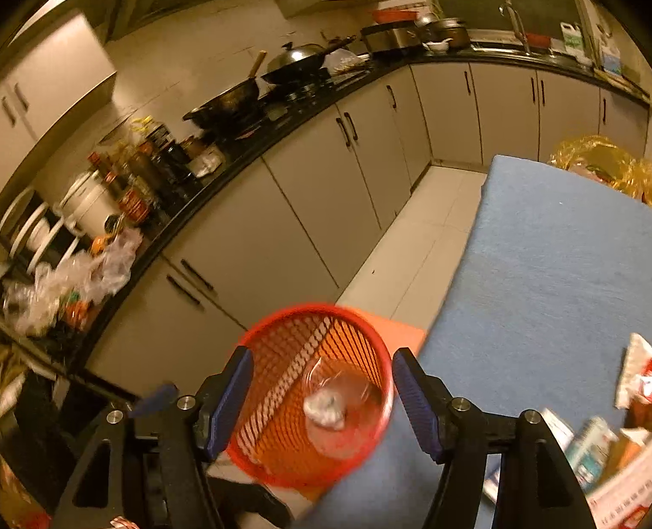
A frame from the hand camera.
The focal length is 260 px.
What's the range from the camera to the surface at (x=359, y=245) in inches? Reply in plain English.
It's roughly 48.2 inches from the lens.
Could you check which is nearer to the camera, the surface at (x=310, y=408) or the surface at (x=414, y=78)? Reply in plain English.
The surface at (x=310, y=408) is nearer.
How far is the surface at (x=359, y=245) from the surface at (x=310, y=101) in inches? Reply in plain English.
roughly 26.6 inches
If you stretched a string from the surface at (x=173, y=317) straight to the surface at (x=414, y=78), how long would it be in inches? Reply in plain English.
65.1 inches
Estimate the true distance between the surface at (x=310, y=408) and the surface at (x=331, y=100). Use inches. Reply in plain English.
Roughly 37.7 inches in a straight line.
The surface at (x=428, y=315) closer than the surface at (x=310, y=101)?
no
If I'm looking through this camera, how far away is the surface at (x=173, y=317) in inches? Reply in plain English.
Roughly 24.7 inches.
